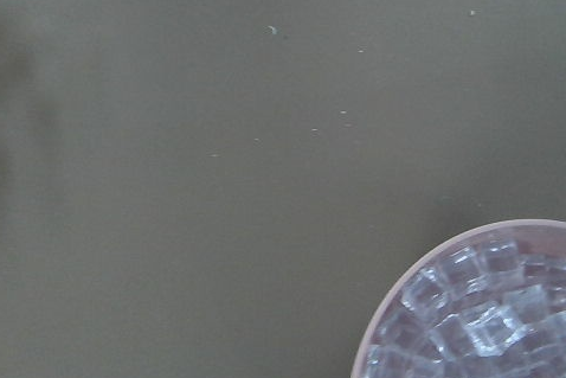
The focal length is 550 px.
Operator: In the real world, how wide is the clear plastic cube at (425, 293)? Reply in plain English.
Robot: Just about 27 millimeters.
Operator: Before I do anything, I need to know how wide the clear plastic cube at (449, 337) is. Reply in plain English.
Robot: roughly 20 millimeters
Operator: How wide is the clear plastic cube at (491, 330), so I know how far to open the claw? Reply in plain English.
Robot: Maybe 30 millimeters.
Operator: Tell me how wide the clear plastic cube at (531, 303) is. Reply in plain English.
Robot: Around 21 millimeters, I'd say.
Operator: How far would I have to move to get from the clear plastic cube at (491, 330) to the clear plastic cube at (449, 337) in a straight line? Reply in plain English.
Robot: 25 millimeters
